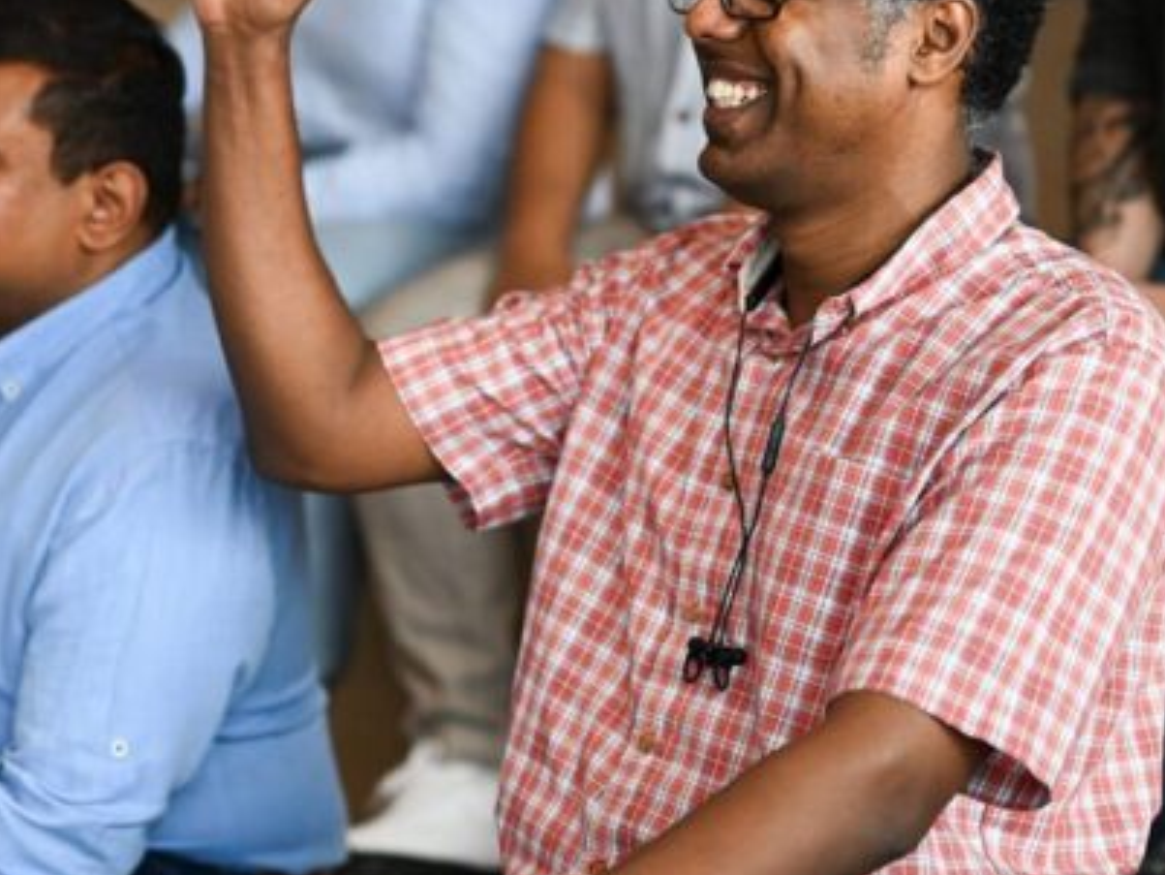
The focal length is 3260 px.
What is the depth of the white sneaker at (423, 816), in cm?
302.0
